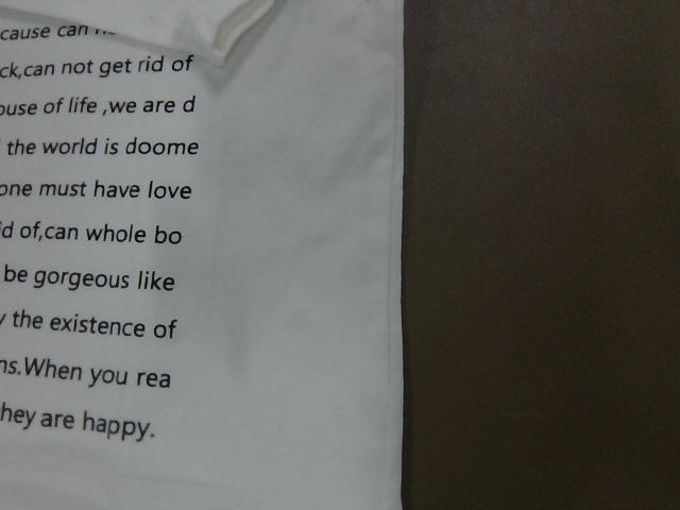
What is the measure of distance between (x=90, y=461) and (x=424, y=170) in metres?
0.201

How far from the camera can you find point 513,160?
21.7 cm

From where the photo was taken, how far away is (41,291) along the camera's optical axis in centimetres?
24.2

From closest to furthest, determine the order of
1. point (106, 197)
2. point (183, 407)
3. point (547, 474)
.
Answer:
point (547, 474)
point (183, 407)
point (106, 197)

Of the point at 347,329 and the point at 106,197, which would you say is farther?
the point at 106,197

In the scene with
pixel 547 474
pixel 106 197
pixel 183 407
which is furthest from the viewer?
pixel 106 197

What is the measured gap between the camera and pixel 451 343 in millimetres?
208

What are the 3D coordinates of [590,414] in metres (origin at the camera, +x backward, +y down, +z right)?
(-0.195, 0.064, 0.099)

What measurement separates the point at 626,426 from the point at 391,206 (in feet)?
0.425

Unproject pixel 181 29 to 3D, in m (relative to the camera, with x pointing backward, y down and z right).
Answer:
(-0.250, -0.114, -0.081)

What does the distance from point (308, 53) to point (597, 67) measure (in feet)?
0.434

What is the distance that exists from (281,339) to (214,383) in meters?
0.036

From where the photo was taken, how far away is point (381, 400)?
20.7 cm

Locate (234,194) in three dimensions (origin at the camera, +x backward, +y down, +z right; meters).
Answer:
(-0.234, -0.028, -0.051)

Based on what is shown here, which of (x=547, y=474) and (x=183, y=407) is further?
(x=183, y=407)

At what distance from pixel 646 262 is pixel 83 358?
10.00 inches

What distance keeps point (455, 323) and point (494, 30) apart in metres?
0.137

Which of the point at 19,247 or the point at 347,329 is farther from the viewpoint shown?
the point at 19,247

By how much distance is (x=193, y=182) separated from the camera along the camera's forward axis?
0.239m

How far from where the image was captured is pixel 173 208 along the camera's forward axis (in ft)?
0.782

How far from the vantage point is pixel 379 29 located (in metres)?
0.235

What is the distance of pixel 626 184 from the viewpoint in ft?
0.682

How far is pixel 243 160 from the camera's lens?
0.775 ft
